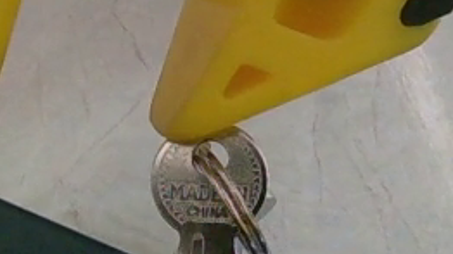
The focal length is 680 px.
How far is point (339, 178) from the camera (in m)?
0.254
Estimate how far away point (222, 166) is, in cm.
9.5
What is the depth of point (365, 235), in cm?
24.6
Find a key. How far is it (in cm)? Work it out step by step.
Location: (196, 189)
Edge pixels: (159, 212), (265, 194)
Apparent size = √((265 − 159)² + (212 − 194)²) = 108 px
Physical size ≈ 1.5 cm
Depth = focal length × physical size ÷ apparent size = 680 × 1.5 ÷ 108 = 9.4 cm
